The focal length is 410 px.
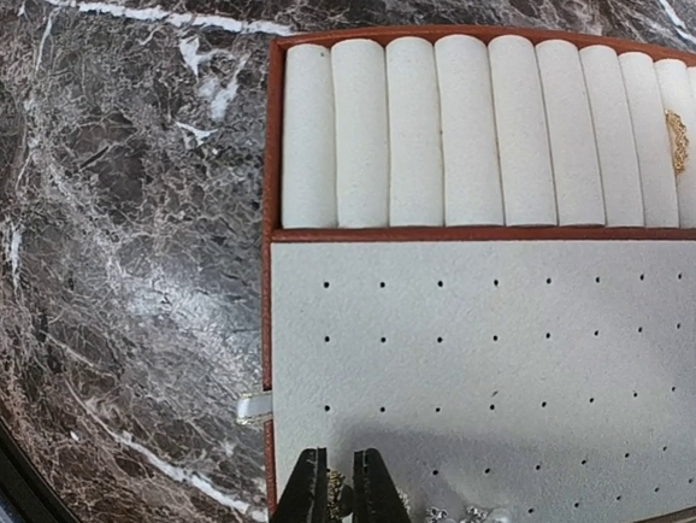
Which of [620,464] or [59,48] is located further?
[59,48]

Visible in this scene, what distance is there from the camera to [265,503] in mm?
129

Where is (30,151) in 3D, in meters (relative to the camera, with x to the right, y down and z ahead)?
(-0.151, -0.052, 0.152)

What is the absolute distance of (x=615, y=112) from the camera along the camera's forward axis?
9.9cm

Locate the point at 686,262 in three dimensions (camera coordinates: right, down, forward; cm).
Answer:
(9.8, 0.1, 9.2)

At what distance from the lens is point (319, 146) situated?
0.110 metres

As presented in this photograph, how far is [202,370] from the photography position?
13.4cm

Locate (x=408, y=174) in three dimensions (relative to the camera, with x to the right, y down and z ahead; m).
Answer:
(0.016, -0.023, 0.106)

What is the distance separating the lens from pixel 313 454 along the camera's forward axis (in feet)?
0.287

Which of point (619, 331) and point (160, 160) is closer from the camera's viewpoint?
point (619, 331)

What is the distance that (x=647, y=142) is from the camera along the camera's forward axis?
97 mm

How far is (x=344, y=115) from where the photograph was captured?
11.0 cm

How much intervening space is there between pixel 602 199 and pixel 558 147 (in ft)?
0.062

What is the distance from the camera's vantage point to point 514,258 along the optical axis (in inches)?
3.92

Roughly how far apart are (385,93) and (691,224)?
0.101 meters

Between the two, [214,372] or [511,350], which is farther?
[214,372]

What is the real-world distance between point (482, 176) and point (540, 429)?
69 mm

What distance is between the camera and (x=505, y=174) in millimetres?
103

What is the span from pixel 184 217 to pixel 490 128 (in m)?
0.104

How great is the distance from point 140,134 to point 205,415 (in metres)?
0.109

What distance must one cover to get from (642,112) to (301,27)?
0.120 m
